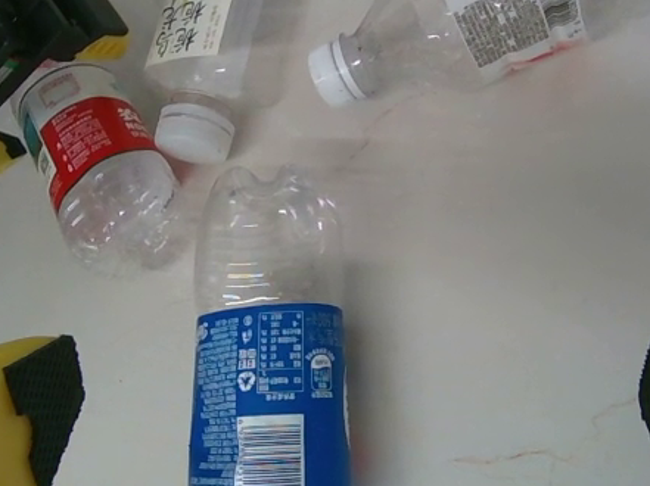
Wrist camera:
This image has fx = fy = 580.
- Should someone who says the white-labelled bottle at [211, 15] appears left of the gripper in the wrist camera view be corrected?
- No
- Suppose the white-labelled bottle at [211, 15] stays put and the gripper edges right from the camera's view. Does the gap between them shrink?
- No
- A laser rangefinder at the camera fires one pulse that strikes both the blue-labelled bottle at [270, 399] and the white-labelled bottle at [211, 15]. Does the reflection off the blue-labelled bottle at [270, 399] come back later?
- No
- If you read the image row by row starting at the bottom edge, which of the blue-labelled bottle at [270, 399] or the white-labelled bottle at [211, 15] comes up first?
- The blue-labelled bottle
